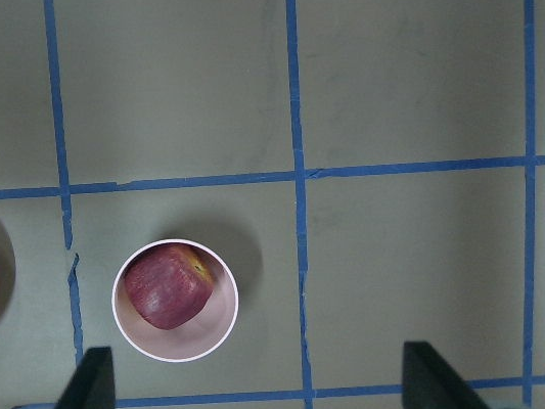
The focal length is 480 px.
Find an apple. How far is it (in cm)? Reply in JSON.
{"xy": [169, 282], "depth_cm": 46.0}
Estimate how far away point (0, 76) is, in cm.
47.8
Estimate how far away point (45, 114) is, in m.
0.48
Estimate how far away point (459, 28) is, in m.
0.47
